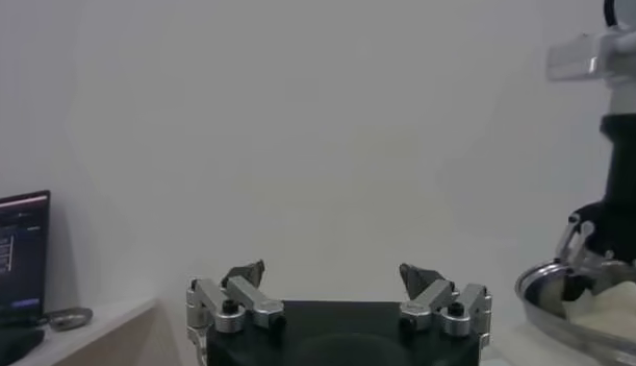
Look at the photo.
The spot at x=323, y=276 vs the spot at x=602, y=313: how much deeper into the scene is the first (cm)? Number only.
40
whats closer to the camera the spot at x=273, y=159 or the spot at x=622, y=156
spot at x=622, y=156
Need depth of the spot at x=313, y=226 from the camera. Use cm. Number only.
66
